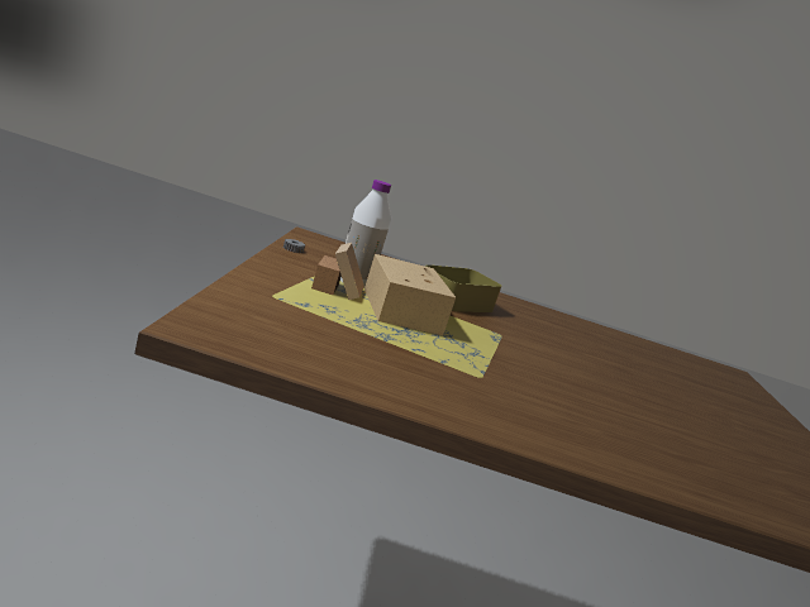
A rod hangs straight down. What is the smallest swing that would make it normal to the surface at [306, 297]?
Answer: 0°.
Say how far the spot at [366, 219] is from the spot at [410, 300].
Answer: 18 centimeters.
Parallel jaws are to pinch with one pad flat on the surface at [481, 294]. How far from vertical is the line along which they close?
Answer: 90°.
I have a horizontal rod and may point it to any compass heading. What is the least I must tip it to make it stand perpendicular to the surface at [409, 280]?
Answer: 89°.
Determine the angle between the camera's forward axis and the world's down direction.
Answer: 74°.
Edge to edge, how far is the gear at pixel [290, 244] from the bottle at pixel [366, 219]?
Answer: 10 centimeters.
